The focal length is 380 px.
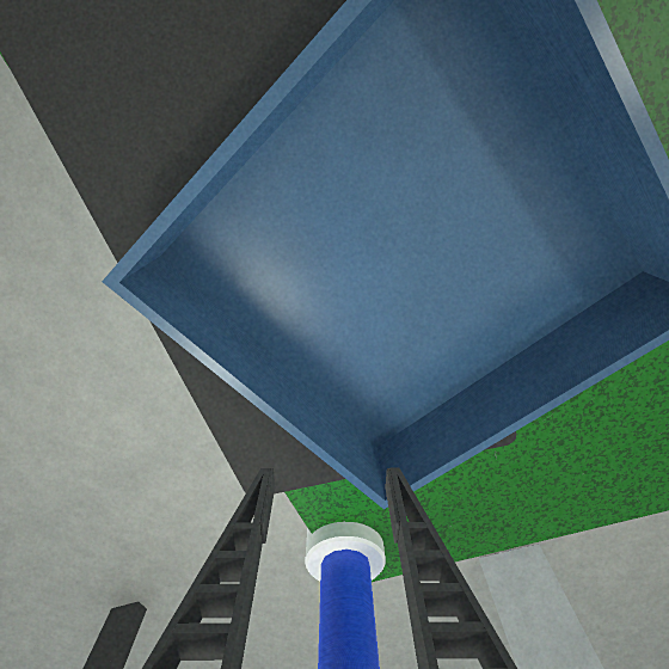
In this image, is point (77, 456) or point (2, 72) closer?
point (2, 72)

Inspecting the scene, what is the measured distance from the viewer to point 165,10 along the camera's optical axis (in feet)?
0.713

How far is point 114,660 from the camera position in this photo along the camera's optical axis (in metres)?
1.369

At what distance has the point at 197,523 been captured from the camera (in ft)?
4.392

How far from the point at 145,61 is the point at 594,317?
0.355m

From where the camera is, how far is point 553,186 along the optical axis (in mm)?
259

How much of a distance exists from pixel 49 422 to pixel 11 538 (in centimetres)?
61.9

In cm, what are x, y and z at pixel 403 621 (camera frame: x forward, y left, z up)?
(163.4, -29.8, -124.7)

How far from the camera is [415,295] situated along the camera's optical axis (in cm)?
29.4

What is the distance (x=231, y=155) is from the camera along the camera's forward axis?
0.193 metres

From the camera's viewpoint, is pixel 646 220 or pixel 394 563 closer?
pixel 646 220

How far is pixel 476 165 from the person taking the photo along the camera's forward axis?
253mm

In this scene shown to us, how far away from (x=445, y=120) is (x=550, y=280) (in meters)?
0.143

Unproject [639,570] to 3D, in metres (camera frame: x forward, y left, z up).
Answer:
(1.482, -1.202, -0.929)

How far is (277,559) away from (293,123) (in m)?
1.563

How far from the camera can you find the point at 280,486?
1.284 feet

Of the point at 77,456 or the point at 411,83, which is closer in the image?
the point at 411,83
